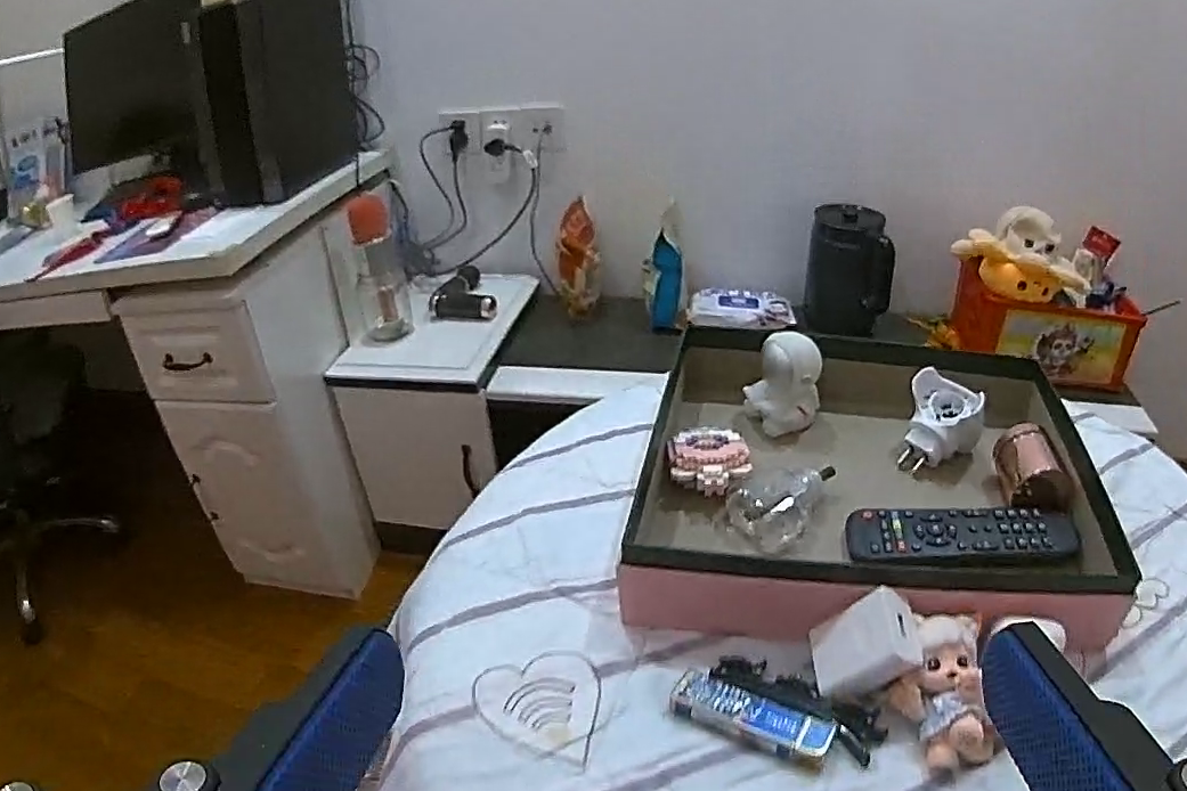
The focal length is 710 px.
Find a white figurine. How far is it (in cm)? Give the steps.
Pixel: (782, 399)
Endpoints: (778, 436), (787, 330)
Span in pixels = √((787 − 778)² + (436 − 330)²) = 106 px
Physical span ≈ 7.5 cm
Distance from the camera = focal length × physical span ÷ span in pixels = 710 × 7.5 ÷ 106 = 50.2 cm
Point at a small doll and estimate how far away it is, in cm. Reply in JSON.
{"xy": [941, 698], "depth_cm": 30.3}
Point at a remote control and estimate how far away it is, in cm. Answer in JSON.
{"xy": [973, 538], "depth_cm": 39.9}
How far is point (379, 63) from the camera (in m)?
1.165
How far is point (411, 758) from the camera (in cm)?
30.2
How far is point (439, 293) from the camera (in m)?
1.247
